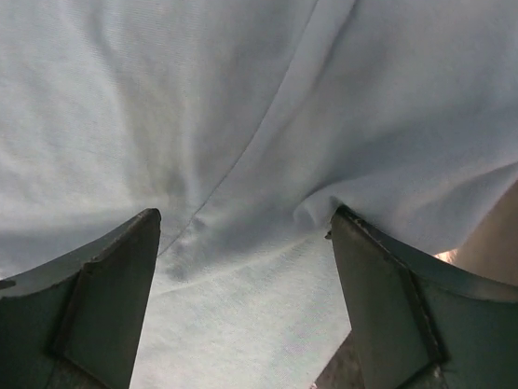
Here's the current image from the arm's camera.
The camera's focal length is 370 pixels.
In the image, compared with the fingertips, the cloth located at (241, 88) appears higher.
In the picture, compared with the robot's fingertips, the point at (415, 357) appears lower.
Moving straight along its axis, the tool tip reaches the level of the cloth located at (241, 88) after 31 millimeters.
